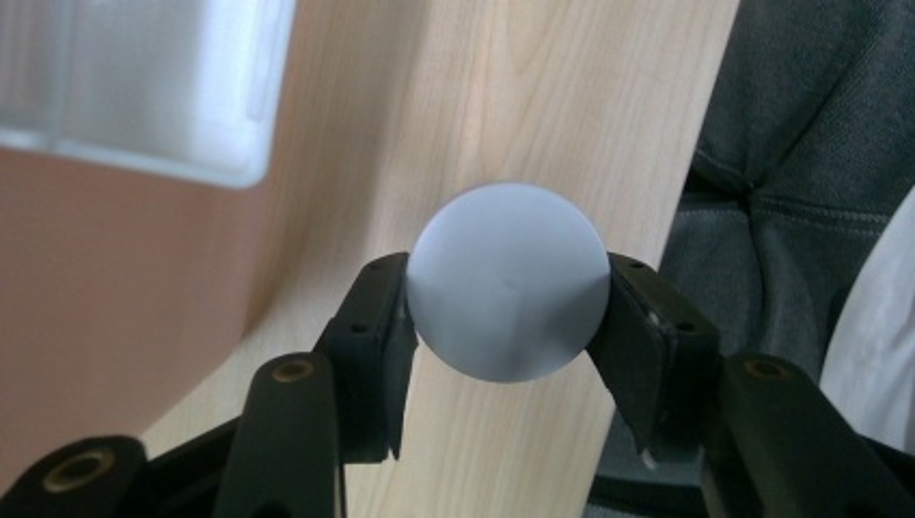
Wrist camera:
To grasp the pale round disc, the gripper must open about 40 millimeters.
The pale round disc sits 90 millimeters from the camera.
